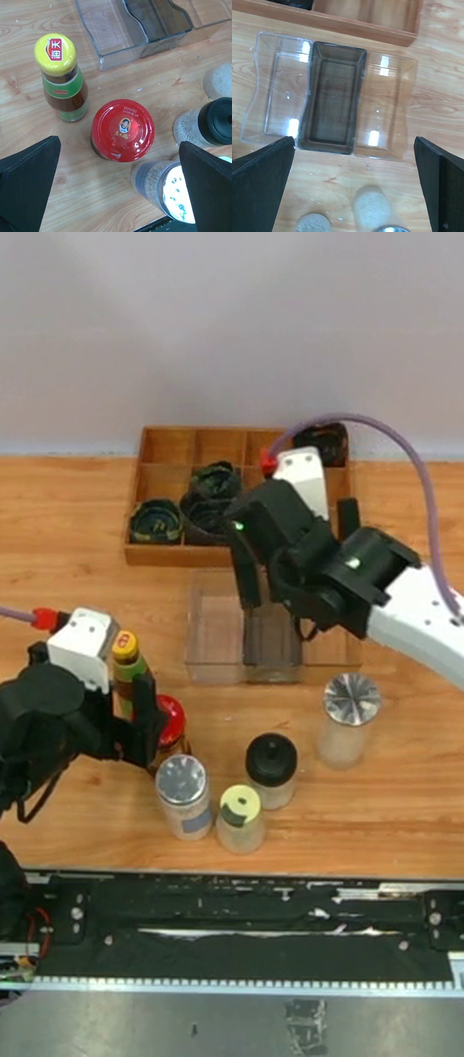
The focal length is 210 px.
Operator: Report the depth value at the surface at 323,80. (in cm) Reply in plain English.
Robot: Measured from the camera, the surface at 323,80 is 37.2 centimetres away.
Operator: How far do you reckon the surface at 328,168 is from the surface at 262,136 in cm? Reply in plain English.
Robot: Between the surface at 328,168 and the surface at 262,136, the distance is 12.5 centimetres.
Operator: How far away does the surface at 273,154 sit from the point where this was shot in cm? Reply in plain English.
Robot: The surface at 273,154 appears at a camera distance of 11.9 centimetres.
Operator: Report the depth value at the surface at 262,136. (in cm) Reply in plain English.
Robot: In this image, the depth of the surface at 262,136 is roughly 36.5 centimetres.
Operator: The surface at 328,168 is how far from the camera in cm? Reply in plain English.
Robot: The depth of the surface at 328,168 is 37.0 centimetres.
